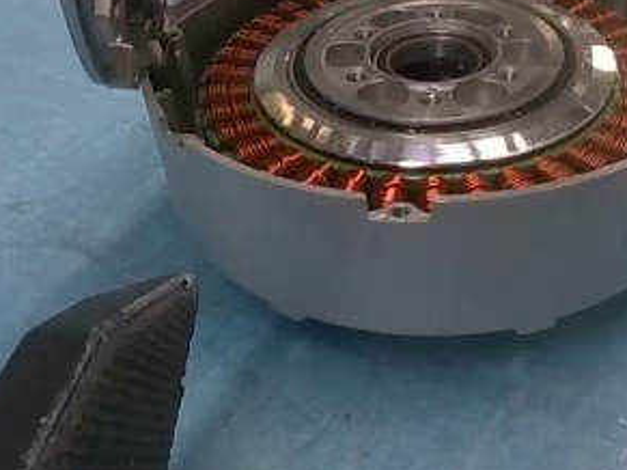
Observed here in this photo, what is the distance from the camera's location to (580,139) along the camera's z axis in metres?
0.12

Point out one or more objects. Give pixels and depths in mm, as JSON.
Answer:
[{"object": "housing", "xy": [436, 139], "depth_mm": 123}]

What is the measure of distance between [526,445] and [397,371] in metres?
0.02

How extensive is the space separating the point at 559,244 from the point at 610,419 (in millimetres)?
28

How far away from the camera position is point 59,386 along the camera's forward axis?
0.239ft

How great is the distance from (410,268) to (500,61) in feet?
0.15

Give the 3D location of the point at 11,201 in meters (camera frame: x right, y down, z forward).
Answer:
(-0.057, -0.006, 0.168)

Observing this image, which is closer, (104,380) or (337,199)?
(104,380)

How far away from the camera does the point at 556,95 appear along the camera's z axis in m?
0.13

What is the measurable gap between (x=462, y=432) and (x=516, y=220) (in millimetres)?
33

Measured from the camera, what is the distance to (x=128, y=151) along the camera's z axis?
0.18 metres

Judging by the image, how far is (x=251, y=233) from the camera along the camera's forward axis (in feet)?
0.39

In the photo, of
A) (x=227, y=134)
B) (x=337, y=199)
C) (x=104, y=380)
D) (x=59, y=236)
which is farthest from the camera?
(x=59, y=236)

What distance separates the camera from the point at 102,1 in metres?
0.10

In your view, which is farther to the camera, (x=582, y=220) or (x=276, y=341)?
(x=276, y=341)

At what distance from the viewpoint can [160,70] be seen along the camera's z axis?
0.454ft

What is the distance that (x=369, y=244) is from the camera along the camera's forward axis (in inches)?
4.31

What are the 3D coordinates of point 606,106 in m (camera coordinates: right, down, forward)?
(0.046, -0.020, 0.128)
